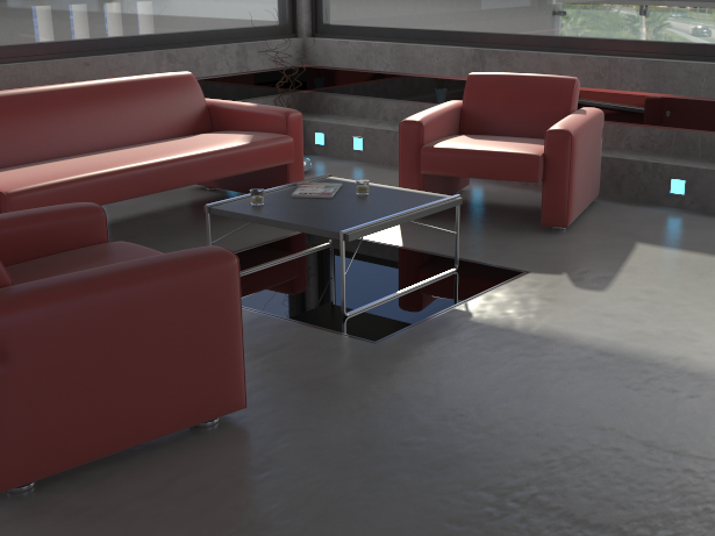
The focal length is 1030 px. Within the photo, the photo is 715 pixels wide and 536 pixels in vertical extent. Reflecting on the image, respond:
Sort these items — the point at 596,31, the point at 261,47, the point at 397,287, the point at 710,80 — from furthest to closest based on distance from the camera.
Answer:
the point at 261,47
the point at 596,31
the point at 710,80
the point at 397,287

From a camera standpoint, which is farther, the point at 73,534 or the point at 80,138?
the point at 80,138

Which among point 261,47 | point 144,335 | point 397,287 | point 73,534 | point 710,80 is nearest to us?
point 73,534

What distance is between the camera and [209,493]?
3.41 metres

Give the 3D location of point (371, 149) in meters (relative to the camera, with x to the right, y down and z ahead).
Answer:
(0.12, -1.01, 8.83)

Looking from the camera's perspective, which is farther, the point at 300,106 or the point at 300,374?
the point at 300,106

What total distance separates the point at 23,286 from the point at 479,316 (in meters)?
2.39

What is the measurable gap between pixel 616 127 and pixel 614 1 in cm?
94

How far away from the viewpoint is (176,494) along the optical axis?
3403 millimetres

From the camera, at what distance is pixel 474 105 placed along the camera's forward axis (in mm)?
7367

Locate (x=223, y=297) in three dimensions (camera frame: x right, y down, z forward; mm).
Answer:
(-483, 106, 3757)

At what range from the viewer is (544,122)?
23.5ft

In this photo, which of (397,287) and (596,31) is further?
(596,31)

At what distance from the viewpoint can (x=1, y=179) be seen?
577 centimetres

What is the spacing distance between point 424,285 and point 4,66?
3.56 meters

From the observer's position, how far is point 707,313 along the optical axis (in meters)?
5.06

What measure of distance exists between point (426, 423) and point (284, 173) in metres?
3.69

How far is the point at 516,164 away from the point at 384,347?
88.2 inches

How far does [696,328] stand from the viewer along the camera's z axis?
4.86 m

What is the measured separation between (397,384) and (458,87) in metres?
4.81

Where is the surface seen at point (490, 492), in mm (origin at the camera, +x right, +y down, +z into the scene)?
(440, 745, 3377)

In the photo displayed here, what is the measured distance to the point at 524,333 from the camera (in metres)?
4.83

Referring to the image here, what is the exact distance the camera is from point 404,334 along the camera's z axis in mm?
4833
